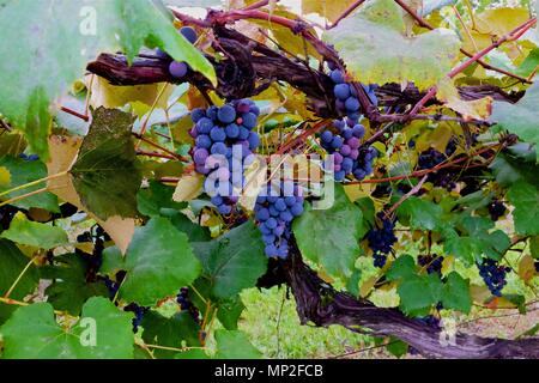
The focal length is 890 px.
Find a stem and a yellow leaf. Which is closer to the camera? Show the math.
Stem: at (425, 170), depth ≈ 146.3 cm
Yellow leaf: at (70, 193), depth ≈ 103.9 cm
Compare the depths: 103.9 < 146.3
Closer to the camera: yellow leaf
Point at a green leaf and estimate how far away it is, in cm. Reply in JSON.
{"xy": [108, 165], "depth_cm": 102.5}
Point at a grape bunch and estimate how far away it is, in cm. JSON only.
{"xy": [224, 149], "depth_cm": 99.5}
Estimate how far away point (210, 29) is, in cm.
92.5
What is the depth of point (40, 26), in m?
0.772
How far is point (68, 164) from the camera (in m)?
1.040
